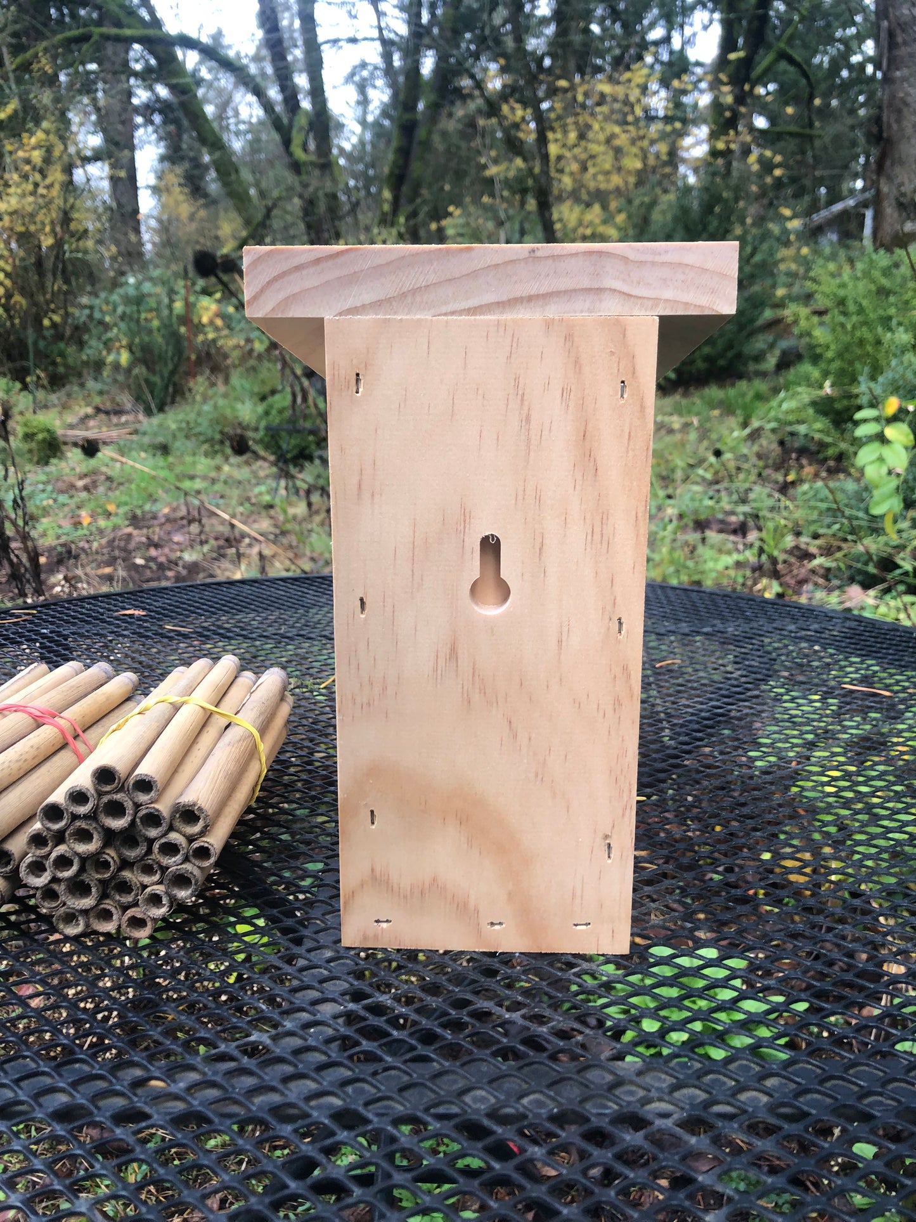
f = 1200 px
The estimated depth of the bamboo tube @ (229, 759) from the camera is 408 millimeters.
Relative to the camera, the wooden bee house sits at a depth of 390 millimeters.
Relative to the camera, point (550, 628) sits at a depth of 387 millimeters.
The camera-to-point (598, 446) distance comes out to 380 millimeters.
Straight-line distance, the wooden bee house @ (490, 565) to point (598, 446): 52 millimeters.
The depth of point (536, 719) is 389 millimeters.
